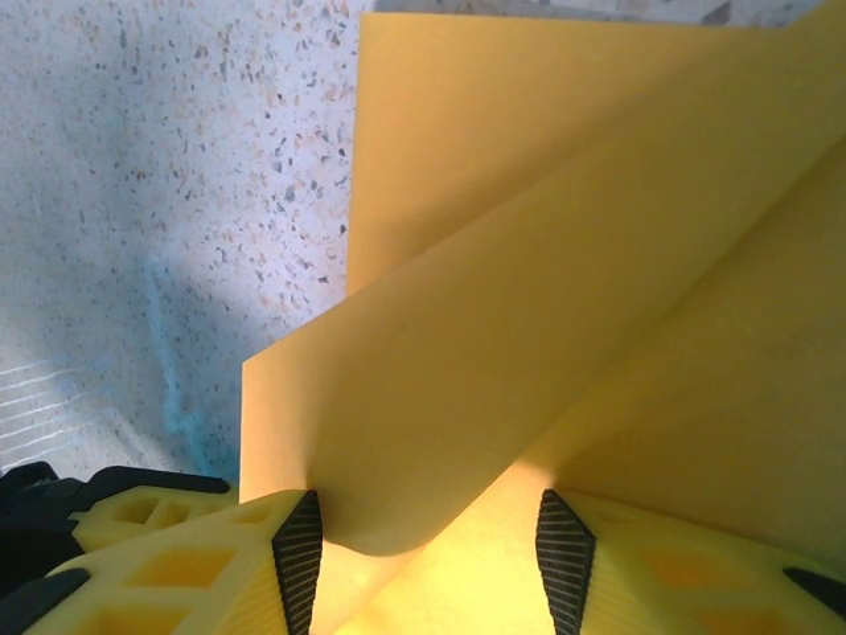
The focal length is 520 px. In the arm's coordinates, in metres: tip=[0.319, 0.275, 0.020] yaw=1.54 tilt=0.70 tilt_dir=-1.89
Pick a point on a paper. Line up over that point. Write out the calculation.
Paper: at (598, 228)
Spot straight below the gripper: (432, 515)
Error right in the picture ≈ 0.026 m
Error up in the picture ≈ 0.052 m
Picture right, in the arm's axes = (cos(yaw), sin(yaw)) = (cos(1.54), sin(1.54)) = (0.031, 1.000)
Picture up, in the arm's axes = (-sin(yaw), cos(yaw)) = (-1.000, 0.031)
Move = error right × picture right + error up × picture up = 0.026 × (0.031, 1.000) + 0.052 × (-1.000, 0.031) = (-0.051, 0.028) m
Target = tip + move = (0.319, 0.275) + (-0.051, 0.028) = (0.268, 0.303) m
Length of the move = √((-0.051)² + 0.028²) = 0.058 m
Lined up before the move (within 0.02 m)? 0.058 ≥ 0.02, so no
